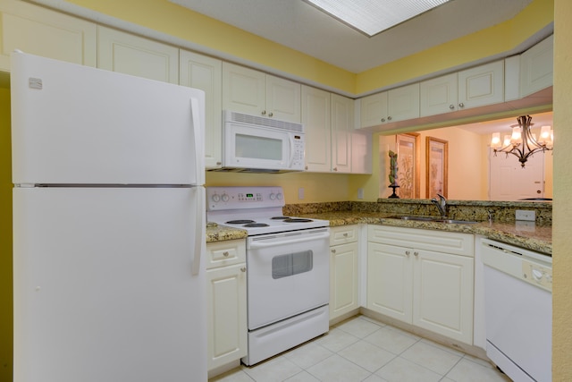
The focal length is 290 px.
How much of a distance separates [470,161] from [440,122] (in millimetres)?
3555

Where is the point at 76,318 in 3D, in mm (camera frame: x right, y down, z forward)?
(-800, 484, 1125)

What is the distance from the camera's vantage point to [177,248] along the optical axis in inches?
52.7

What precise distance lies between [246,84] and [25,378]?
2.01 m

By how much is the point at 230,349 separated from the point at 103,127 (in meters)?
1.45

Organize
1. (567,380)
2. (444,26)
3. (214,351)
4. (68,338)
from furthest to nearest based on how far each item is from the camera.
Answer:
1. (444,26)
2. (214,351)
3. (68,338)
4. (567,380)

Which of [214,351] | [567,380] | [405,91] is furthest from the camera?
[405,91]

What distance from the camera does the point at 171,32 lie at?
5.98 ft

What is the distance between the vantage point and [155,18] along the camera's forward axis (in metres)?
1.77

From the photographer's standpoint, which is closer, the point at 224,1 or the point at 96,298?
the point at 96,298

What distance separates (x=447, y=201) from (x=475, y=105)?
87 cm

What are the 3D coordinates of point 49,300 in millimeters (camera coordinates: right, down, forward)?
(-865, 399, 1079)

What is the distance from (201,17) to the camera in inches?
77.2

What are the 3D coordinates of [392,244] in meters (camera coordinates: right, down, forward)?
(0.88, 0.44, 2.43)

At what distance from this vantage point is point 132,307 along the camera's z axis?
1.23 m

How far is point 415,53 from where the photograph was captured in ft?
8.29

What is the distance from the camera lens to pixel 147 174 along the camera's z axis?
1.26m

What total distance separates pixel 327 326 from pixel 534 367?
1279 mm

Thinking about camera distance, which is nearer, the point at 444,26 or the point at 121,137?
the point at 121,137

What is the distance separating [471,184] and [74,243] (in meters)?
6.32

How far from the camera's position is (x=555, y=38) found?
2.10 ft

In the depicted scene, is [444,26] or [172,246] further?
[444,26]

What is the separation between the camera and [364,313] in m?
2.72
